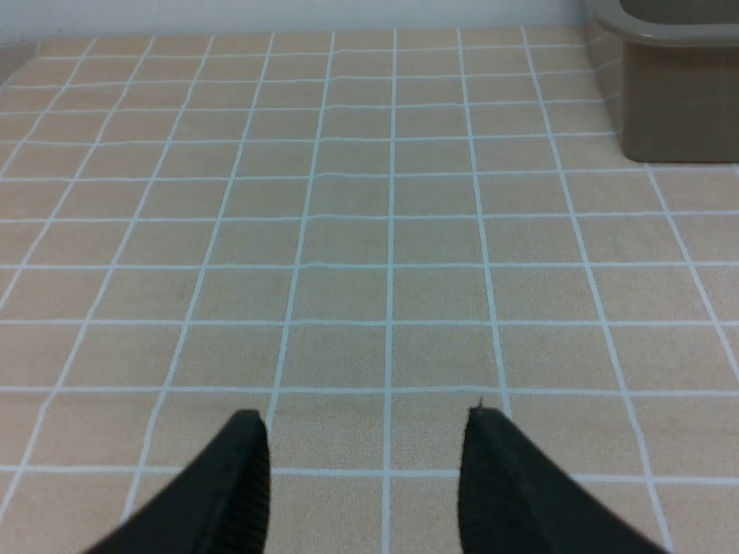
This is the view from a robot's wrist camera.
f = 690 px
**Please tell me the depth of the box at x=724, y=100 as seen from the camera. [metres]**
Approximately 0.358 m.

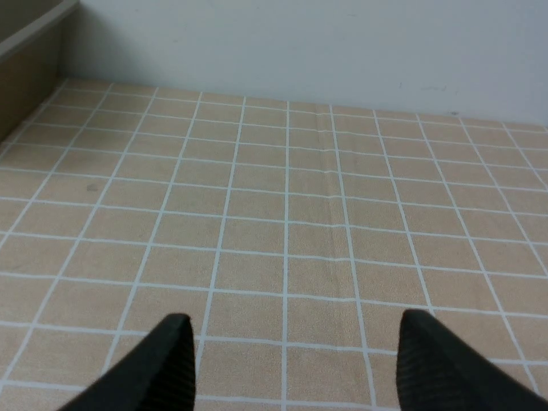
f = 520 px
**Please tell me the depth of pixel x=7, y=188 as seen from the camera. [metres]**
Approximately 0.398 m.

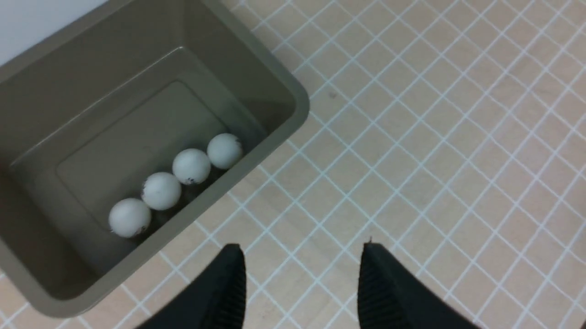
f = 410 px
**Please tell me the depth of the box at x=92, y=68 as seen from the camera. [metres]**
Approximately 0.440 m.

